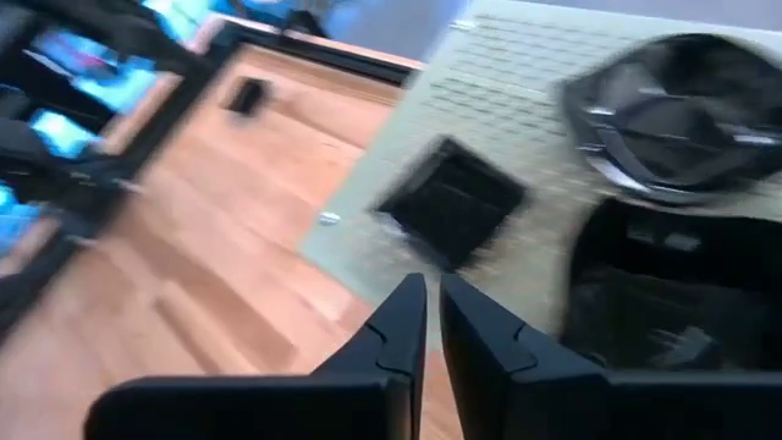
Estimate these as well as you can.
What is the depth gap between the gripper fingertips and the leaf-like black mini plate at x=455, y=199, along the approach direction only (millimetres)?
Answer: 107 mm from the fingertips.
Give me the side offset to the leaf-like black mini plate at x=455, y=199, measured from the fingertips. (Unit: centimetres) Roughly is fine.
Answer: 2 cm right to line up with the leaf-like black mini plate at x=455, y=199.
